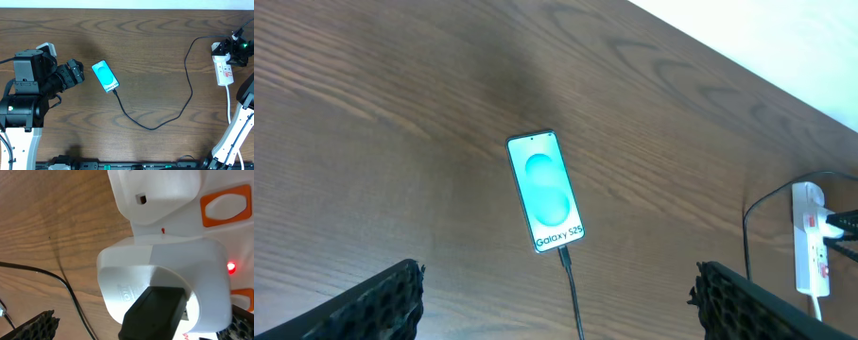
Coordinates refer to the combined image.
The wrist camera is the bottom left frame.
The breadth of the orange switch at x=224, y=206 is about 15 mm.
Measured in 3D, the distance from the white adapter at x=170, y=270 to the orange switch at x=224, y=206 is 43 mm.
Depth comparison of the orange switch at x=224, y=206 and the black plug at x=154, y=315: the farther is the orange switch.
